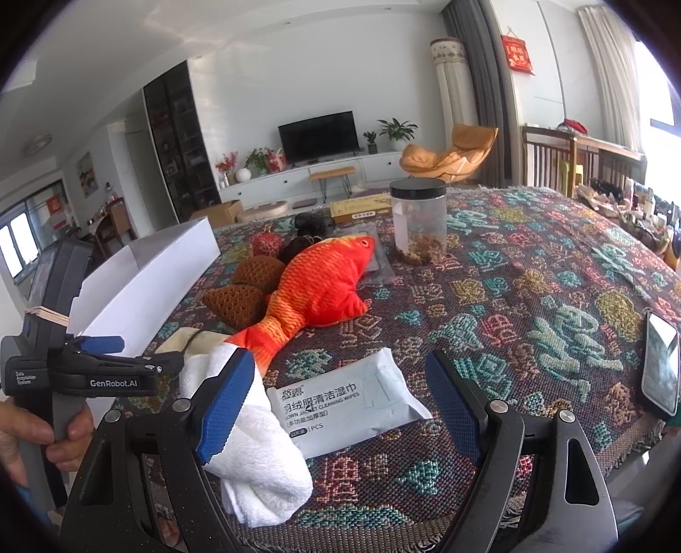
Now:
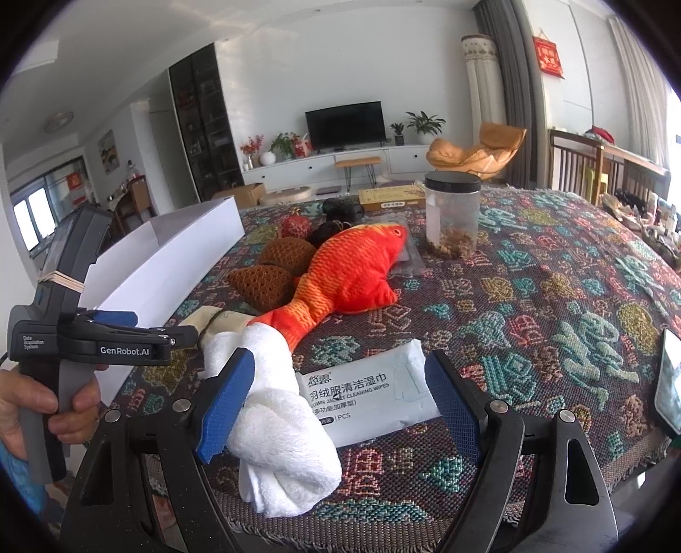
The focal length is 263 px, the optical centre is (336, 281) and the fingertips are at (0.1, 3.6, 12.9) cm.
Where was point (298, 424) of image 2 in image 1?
[260, 437]
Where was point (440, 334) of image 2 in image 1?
[410, 340]
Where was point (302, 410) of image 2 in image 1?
[265, 423]
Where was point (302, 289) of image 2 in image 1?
[273, 306]
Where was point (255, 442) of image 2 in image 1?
[221, 456]
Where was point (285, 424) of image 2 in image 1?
[246, 438]
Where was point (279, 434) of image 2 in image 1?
[240, 448]
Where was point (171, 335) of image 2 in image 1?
[157, 364]
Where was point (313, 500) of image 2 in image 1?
[290, 509]
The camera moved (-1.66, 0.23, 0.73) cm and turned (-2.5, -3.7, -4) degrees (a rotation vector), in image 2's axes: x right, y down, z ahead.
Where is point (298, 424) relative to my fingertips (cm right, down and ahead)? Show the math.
In image 1: (260, 437)
Lens distortion: too large to triangulate
Depth by eye ≈ 13.6 cm
Right of the camera ≈ -2.2 cm
Down from the camera ≈ 8.3 cm
Offset = (right, down, depth) − fingertips = (-2.2, 8.3, 13.6) − (0.1, 3.6, 12.9) = (-2.3, 4.7, 0.7) cm
Would the fingertips close on that exact spot? no
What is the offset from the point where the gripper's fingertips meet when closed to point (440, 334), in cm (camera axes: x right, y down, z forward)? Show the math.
In image 1: (410, 340)
Lens distortion: too large to triangulate
Depth by eye ≈ 25.3 cm
Right of the camera ≈ 10.7 cm
Down from the camera ≈ 5.4 cm
Offset = (right, down, depth) − fingertips = (10.7, 5.4, 25.3) − (0.1, 3.6, 12.9) = (10.6, 1.8, 12.4) cm
Would the fingertips close on that exact spot? no
